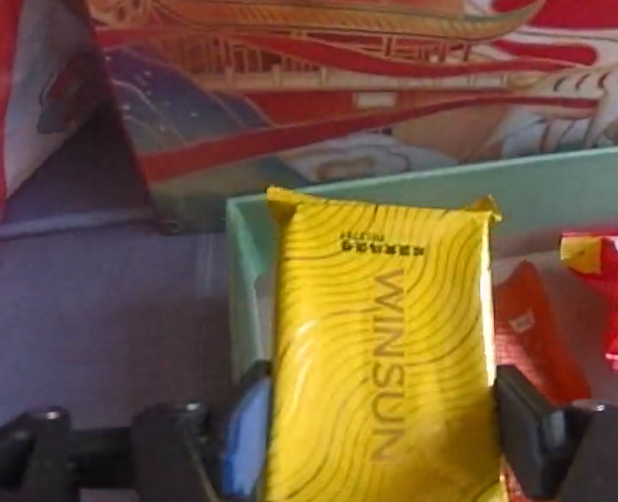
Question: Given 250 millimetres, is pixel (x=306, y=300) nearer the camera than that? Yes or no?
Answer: Yes.

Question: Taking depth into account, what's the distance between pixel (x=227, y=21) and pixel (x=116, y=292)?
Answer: 126 millimetres.

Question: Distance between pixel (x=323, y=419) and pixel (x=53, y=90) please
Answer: 194 millimetres.

